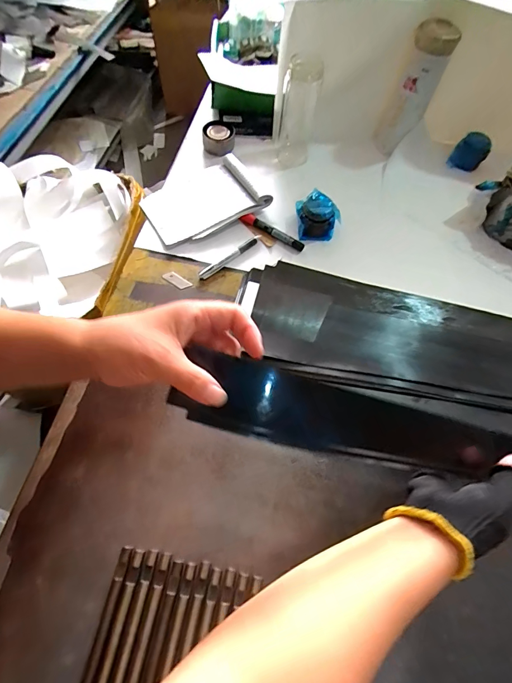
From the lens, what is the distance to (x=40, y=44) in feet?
3.904

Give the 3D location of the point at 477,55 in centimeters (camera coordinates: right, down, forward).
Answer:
(39.0, -50.4, 63.7)

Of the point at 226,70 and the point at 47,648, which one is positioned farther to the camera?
the point at 226,70

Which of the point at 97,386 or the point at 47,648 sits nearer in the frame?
the point at 47,648

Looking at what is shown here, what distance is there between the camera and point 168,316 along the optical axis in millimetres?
271

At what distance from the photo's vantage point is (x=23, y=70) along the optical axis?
1.131m

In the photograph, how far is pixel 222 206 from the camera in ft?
2.050

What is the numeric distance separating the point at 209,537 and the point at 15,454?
1.064 m

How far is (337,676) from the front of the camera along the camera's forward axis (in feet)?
0.740

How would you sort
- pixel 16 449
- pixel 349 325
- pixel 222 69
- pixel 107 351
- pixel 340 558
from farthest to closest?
pixel 16 449
pixel 222 69
pixel 349 325
pixel 340 558
pixel 107 351

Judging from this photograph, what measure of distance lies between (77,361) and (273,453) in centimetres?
28.8

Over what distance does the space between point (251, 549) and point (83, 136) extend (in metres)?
1.603

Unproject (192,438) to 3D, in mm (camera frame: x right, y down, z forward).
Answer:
(-82, 125, 468)

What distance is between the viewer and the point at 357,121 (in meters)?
0.701

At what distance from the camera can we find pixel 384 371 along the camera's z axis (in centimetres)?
53.2

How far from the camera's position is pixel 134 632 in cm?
37.7

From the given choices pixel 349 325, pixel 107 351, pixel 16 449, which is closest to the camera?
pixel 107 351

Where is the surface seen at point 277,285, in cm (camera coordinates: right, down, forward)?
(3.4, -8.9, 57.4)

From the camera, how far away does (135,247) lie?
1.986 feet

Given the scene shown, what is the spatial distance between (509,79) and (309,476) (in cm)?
79.8

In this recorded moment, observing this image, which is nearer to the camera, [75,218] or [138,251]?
[138,251]

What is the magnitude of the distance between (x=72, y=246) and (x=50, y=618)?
0.759m

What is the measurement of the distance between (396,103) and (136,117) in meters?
1.274
